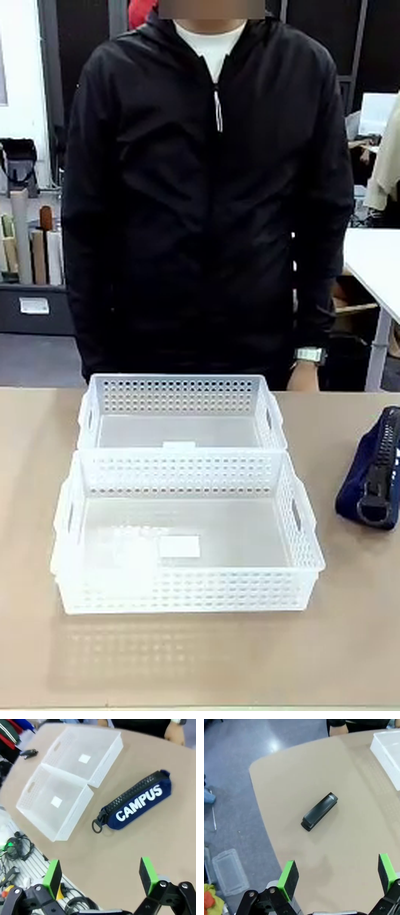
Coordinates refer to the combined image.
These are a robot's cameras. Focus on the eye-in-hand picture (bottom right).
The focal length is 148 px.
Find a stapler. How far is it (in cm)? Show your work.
Position in the image: (318, 811)
Endpoints: (303, 827), (334, 794)
Size in the image = sqrt((334 - 303)**2 + (827 - 794)**2) = 45 px
Real size ~ 12.1 cm
Depth = focal length * real size / size in the image = 148 * 12.1 / 45 = 39.8 cm
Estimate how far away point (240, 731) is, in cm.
158.9
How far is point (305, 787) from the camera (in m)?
0.43
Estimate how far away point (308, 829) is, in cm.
39.3
